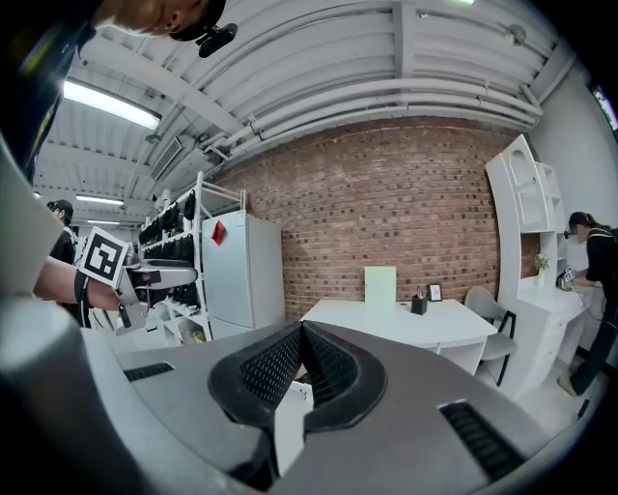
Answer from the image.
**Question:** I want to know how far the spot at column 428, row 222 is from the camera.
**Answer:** About 1.038m.

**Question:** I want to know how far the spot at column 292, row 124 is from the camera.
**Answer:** About 1.216m.

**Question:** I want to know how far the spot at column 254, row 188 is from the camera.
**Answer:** About 1.668m.

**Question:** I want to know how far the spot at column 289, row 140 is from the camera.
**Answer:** About 1.499m.

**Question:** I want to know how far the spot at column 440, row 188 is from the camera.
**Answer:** About 0.978m.

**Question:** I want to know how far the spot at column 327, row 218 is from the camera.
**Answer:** About 1.351m.

